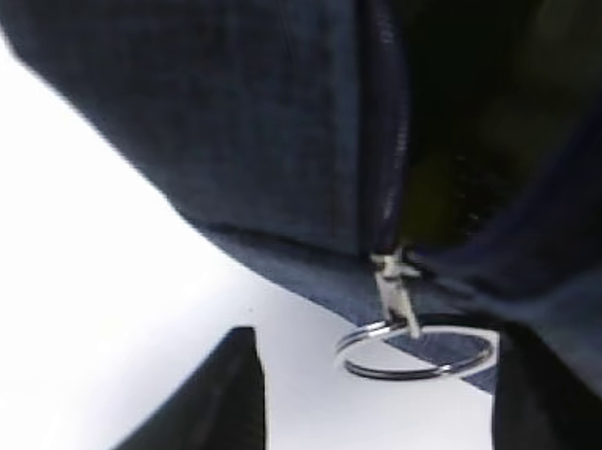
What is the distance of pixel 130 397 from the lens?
234 millimetres

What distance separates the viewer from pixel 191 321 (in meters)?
0.237

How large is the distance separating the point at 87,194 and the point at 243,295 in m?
0.067

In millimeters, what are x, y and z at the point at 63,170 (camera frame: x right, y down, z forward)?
(-79, -18, 269)

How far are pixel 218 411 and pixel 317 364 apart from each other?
13.0cm

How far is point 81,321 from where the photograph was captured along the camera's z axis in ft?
0.812

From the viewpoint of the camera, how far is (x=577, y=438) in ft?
0.271

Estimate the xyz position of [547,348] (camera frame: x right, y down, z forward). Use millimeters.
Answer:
(34, 17, 104)

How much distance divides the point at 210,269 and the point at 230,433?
14.4cm

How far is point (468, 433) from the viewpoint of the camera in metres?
0.202

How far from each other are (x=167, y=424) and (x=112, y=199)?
0.585 feet

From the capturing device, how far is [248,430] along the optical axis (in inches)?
4.20

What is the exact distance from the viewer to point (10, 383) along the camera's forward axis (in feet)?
0.812

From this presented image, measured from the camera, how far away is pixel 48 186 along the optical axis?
0.268 m

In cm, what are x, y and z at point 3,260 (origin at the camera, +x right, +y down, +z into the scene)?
(-9.5, 1.1, 26.4)

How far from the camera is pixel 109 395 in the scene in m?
0.236
